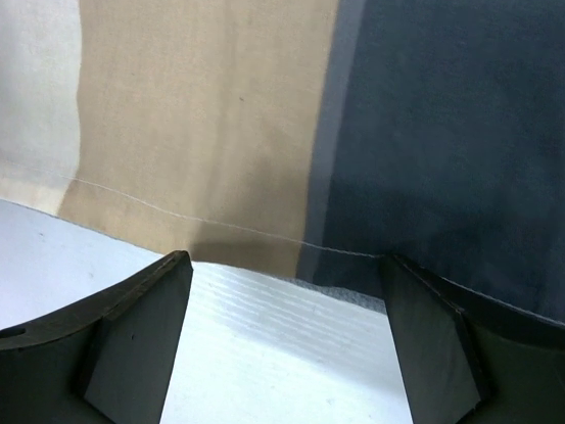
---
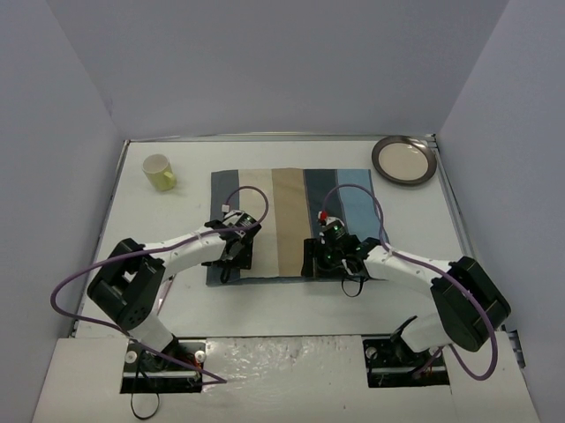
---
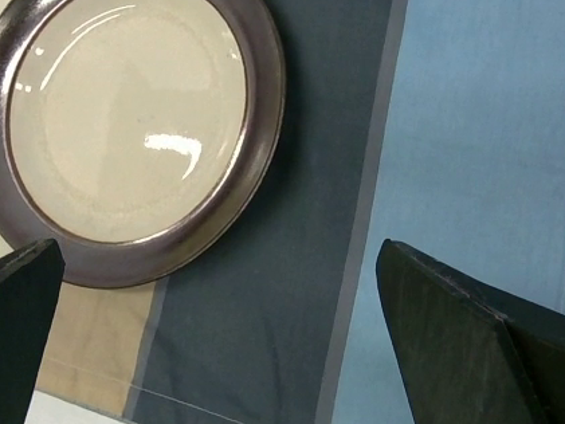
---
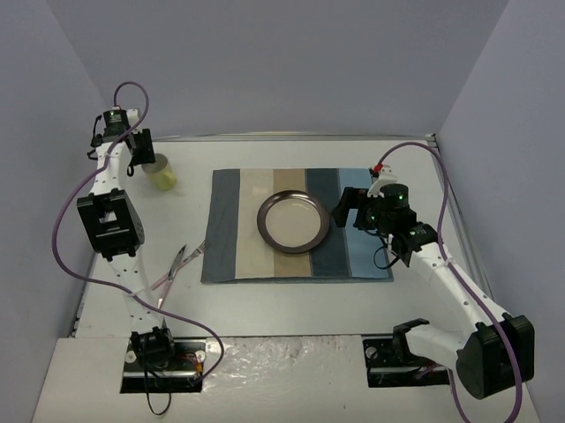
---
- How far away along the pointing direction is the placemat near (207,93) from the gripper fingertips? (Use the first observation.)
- around 0.042 m
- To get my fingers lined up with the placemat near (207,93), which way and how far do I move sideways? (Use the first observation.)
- left 0.028 m
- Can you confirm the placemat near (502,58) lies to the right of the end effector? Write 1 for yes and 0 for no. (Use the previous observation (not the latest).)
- 1
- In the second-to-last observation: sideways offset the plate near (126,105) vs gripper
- left 0.058 m
